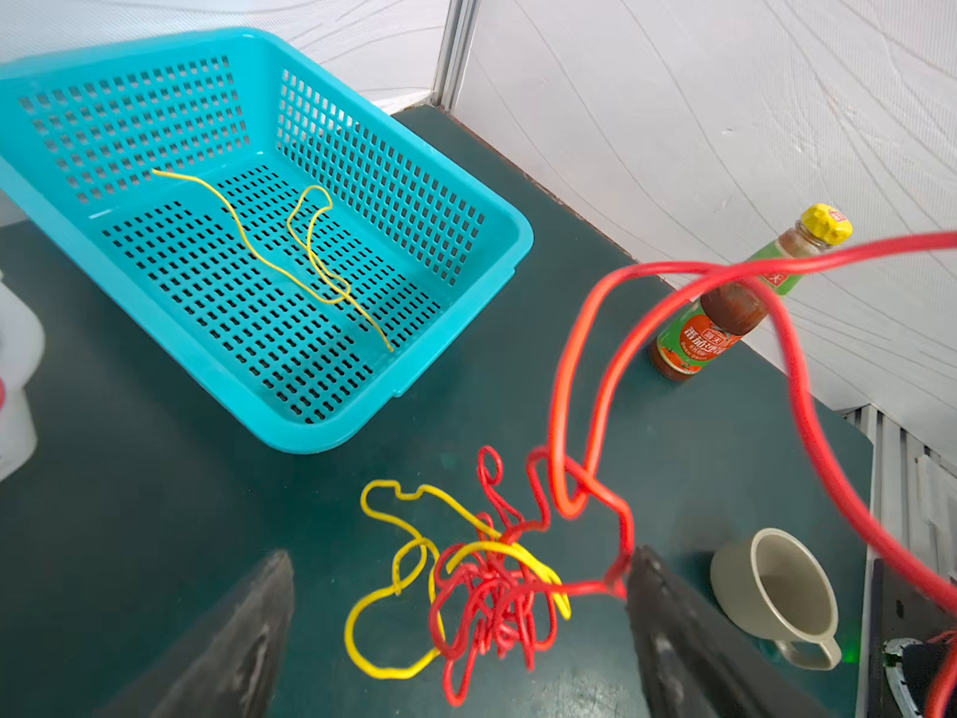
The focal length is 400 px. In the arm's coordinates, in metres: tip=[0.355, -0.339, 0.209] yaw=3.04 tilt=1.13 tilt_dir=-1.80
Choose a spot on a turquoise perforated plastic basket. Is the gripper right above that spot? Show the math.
Turquoise perforated plastic basket: at (289, 435)
Spot straight below the gripper: (369, 638)
Error right in the image ≈ -0.056 m
Error up in the image ≈ 0.071 m
Image right, in the arm's axes = (cos(yaw), sin(yaw)) = (cos(3.04), sin(3.04)) = (-0.995, 0.101)
Image up, in the arm's axes = (-sin(yaw), cos(yaw)) = (-0.101, -0.995)
Move = error right × image right + error up × image up = -0.056 × (-0.995, 0.101) + 0.071 × (-0.101, -0.995) = (0.049, -0.076) m
Goal = tip + move = (0.355, -0.339) + (0.049, -0.076) = (0.404, -0.415) m
Length of the move = √(0.049² + (-0.076)²) = 0.090 m
Lined up (within 0.02 m)? 0.090 ≥ 0.02, so no
